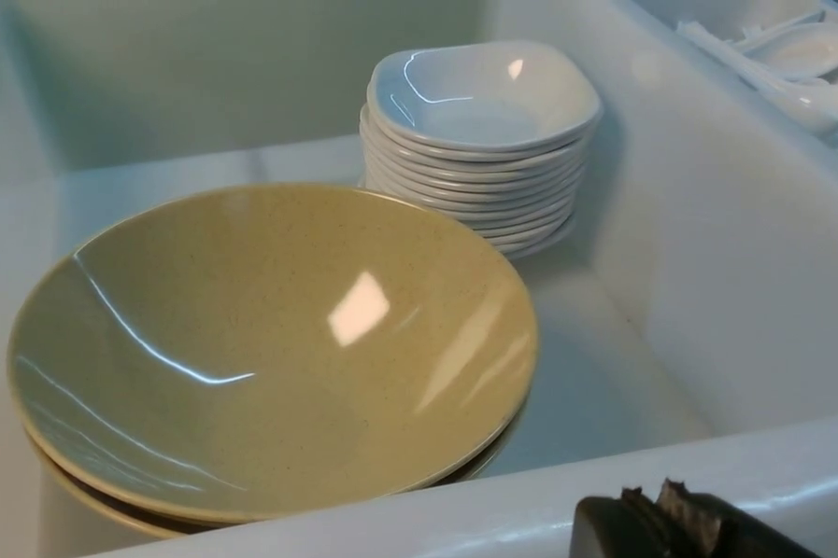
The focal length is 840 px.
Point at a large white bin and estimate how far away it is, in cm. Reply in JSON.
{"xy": [727, 290], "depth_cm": 40.7}
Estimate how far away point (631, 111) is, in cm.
47.2
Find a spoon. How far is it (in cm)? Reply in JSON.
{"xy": [834, 108], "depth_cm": 53.5}
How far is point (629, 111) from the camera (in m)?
0.47
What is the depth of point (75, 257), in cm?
40.6
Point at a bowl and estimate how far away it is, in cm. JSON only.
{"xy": [274, 348], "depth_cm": 44.5}
